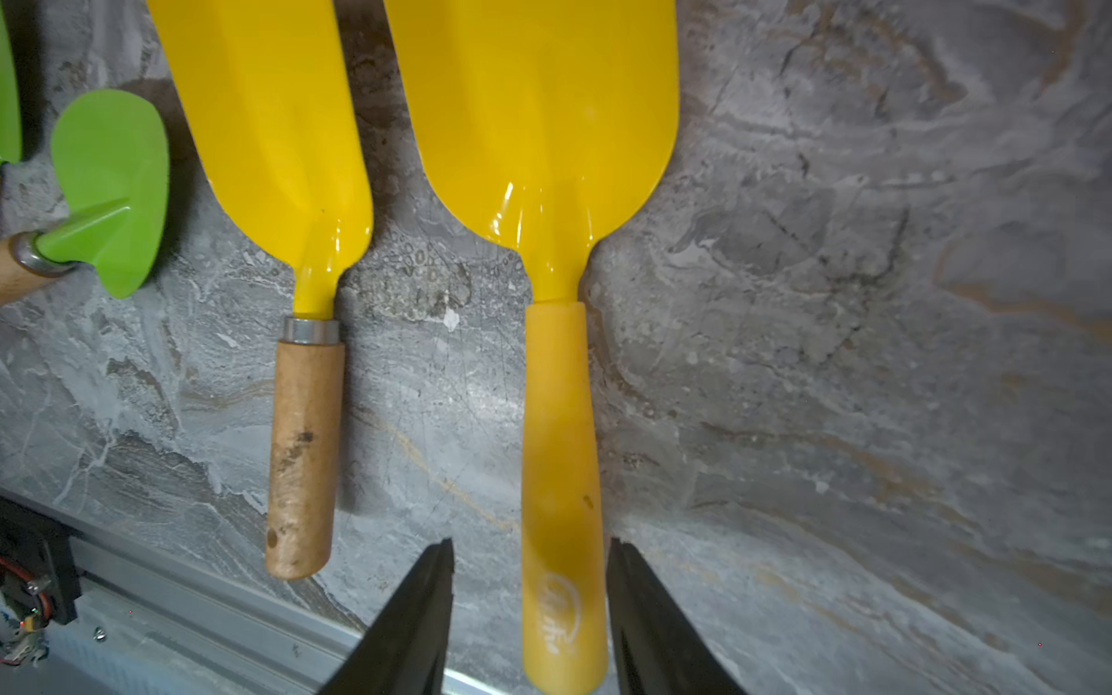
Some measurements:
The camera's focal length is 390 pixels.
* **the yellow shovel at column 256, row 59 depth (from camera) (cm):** 13
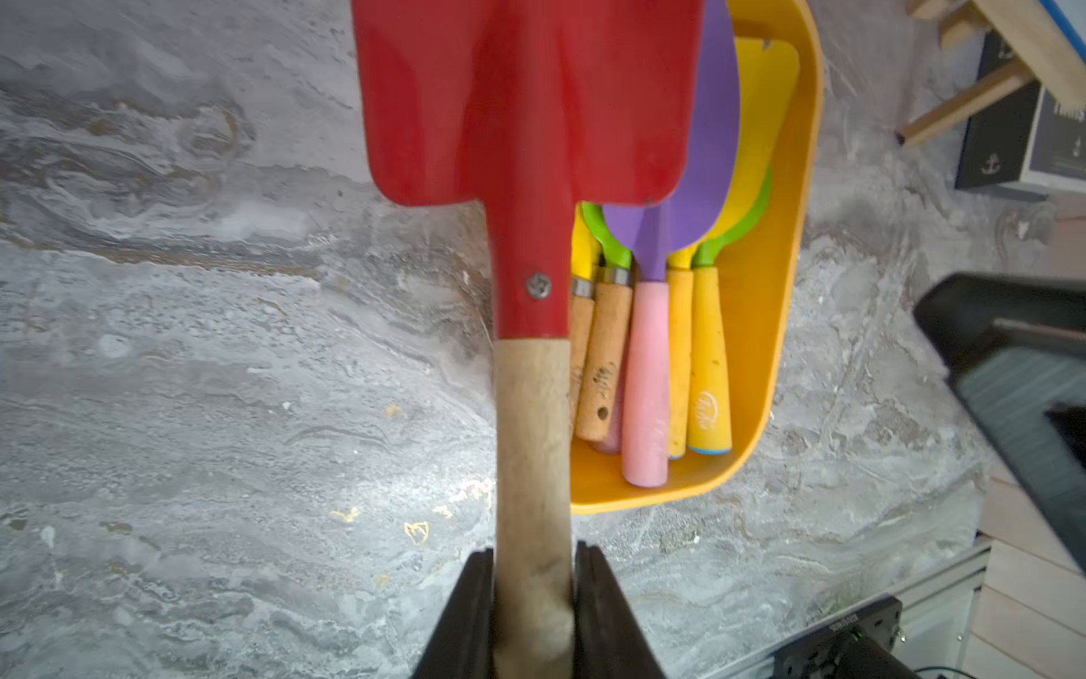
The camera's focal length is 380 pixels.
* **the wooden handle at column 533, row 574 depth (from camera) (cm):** 7
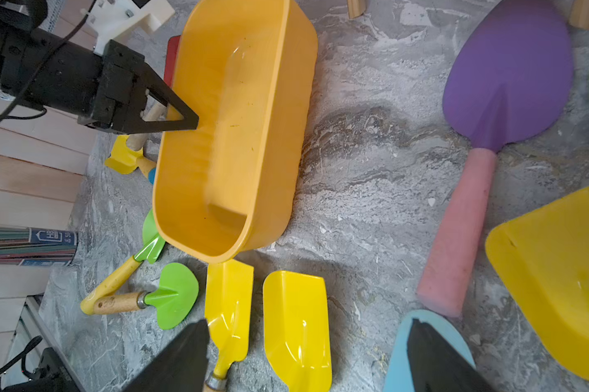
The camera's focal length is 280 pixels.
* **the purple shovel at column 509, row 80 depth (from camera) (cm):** 19
